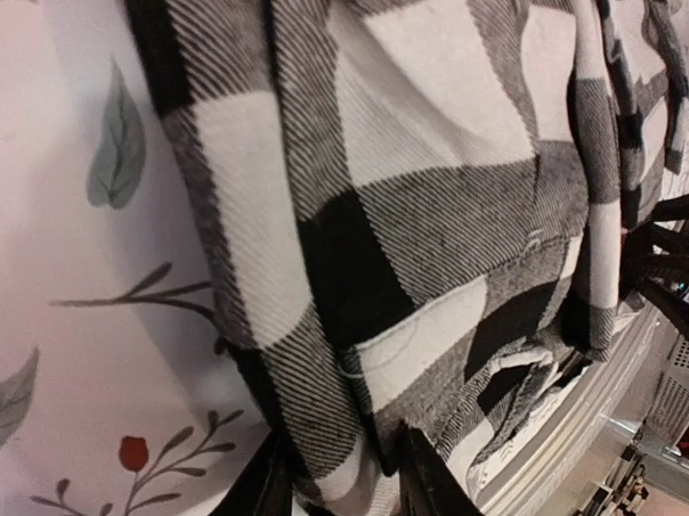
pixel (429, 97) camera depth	6 cm
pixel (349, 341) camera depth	8 cm
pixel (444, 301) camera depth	9 cm
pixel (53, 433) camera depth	6 cm
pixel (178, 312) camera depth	7 cm
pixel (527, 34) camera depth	8 cm
